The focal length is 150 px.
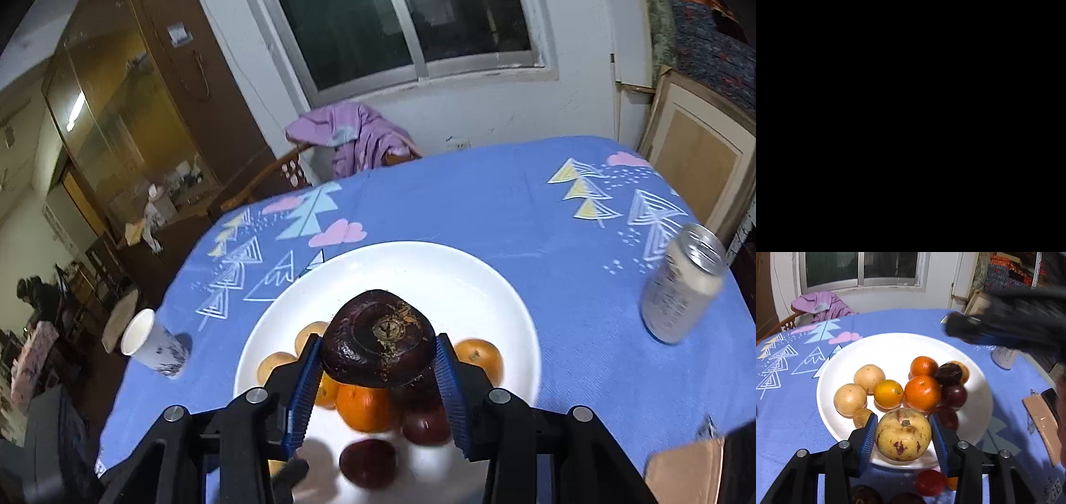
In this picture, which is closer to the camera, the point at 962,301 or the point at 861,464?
the point at 861,464

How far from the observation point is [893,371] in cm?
25.0

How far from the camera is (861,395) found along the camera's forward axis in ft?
0.559

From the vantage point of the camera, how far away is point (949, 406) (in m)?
0.188

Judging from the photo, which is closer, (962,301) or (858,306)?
(858,306)

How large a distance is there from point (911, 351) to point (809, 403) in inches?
8.34

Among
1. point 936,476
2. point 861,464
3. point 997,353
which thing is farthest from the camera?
point 997,353

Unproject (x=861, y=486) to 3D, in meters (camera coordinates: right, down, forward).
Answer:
(-0.048, 0.109, 0.110)

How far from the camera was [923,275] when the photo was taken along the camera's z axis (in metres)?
1.126

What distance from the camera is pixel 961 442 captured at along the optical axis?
7.6cm

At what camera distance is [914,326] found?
408mm

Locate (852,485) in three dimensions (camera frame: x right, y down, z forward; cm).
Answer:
(-6.3, 11.7, 11.8)

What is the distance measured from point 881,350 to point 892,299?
3.629 ft

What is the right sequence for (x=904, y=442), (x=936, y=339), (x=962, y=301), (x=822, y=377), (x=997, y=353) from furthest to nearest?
(x=962, y=301)
(x=936, y=339)
(x=997, y=353)
(x=822, y=377)
(x=904, y=442)

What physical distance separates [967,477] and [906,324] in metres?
0.412

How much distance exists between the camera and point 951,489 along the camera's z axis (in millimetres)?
126

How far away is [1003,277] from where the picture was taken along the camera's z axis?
3.087ft

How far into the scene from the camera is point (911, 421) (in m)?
0.103

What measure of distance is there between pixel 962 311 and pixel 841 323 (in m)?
1.429

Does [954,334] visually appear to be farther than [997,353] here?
No

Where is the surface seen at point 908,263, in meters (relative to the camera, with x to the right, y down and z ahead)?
(-0.006, -1.079, 1.064)

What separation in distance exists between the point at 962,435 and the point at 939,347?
182 mm

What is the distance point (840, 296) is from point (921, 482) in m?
1.324
